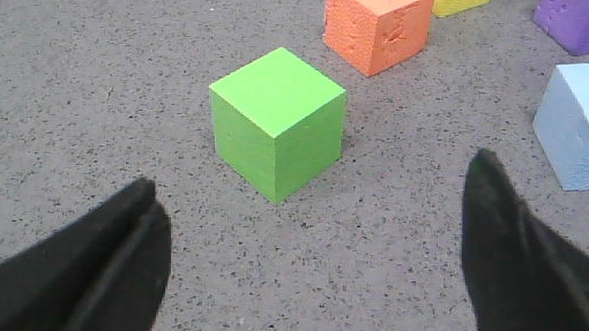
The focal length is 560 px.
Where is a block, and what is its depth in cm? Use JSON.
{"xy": [277, 111], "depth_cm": 33.0}
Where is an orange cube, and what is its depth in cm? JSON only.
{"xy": [378, 6], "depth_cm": 42.0}
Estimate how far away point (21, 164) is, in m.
0.371
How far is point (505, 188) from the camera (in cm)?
10.2
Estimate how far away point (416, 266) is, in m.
0.329
